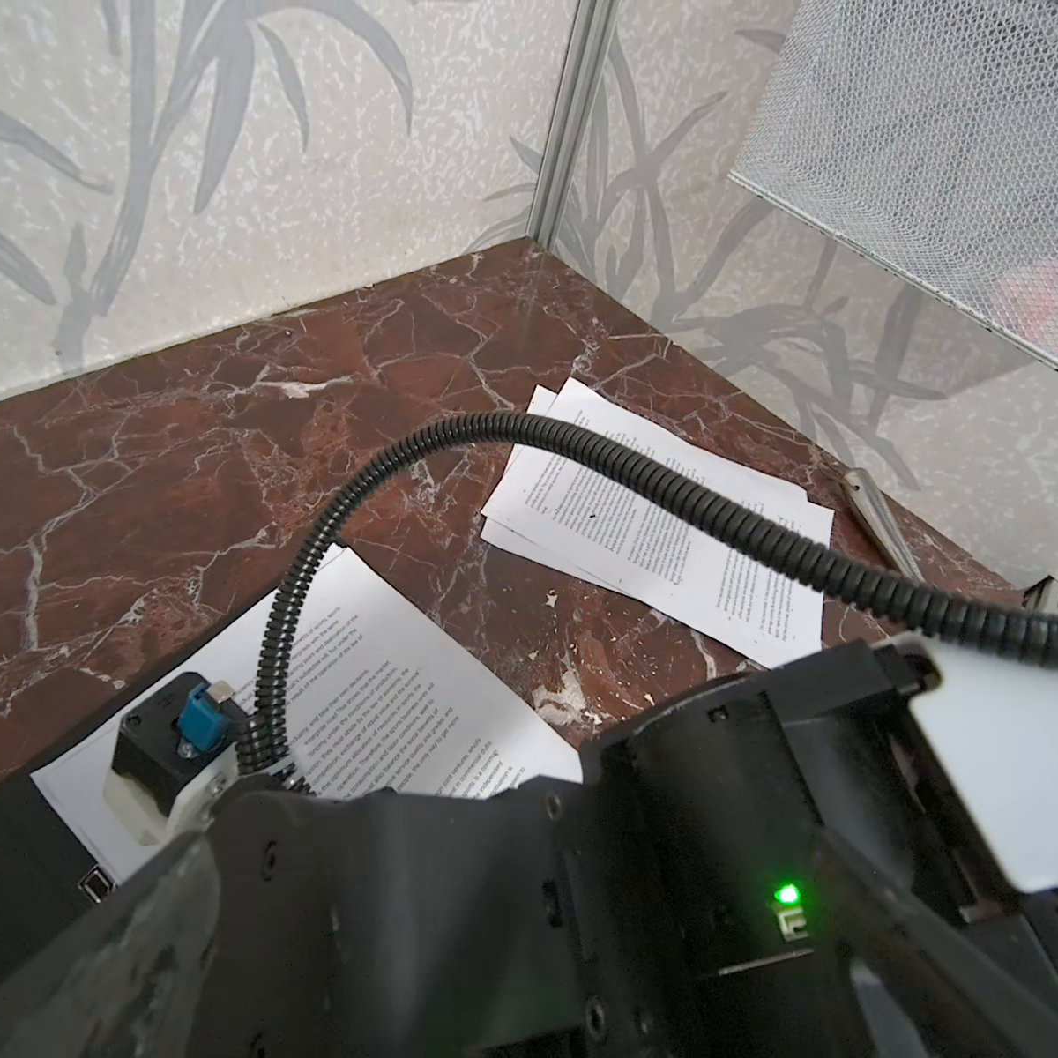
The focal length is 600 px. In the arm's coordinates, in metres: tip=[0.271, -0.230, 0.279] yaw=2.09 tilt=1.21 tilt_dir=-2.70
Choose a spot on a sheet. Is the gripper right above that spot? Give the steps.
Sheet: pixel (401, 714)
Spot straight below the gripper: (483, 895)
Offset right in the image: about -0.009 m
Offset up in the image: about 0.147 m
Image right, in the arm's axes = (cos(yaw), sin(yaw)) = (cos(2.09), sin(2.09)) = (-0.496, 0.868)
Image up, in the arm's axes = (-sin(yaw), cos(yaw)) = (-0.868, -0.496)
Move = offset right * image right + offset up * image up = -0.009 * (-0.496, 0.868) + 0.147 * (-0.868, -0.496) = (-0.123, -0.081) m
Goal = tip + move = (0.271, -0.230) + (-0.123, -0.081) = (0.148, -0.311) m
Distance to move = sqrt((-0.123)^2 + (-0.081)^2) = 0.147 m
Lined up (within 0.02 m)? 0.147 >= 0.02, so no
